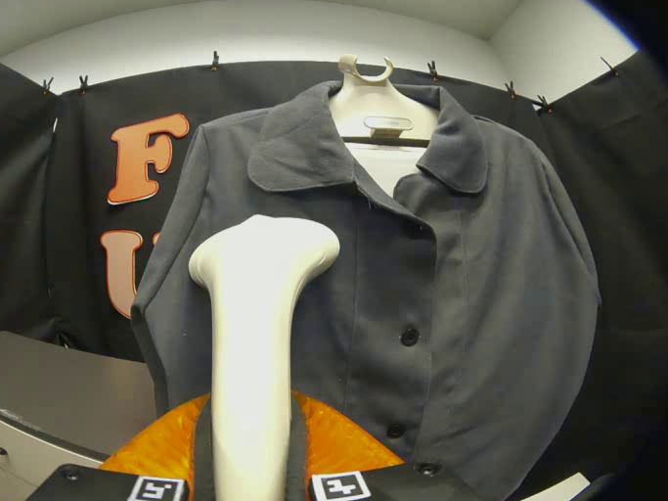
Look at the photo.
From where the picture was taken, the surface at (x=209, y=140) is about twenty-nine centimetres away.
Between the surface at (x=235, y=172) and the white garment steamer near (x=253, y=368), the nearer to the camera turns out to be the white garment steamer near (x=253, y=368).
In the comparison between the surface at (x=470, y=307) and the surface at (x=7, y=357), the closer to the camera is the surface at (x=470, y=307).
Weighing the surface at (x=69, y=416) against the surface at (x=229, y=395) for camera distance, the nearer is the surface at (x=229, y=395).
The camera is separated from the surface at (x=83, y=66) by one hundred nine centimetres.
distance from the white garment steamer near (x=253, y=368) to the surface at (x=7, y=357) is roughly sixty centimetres
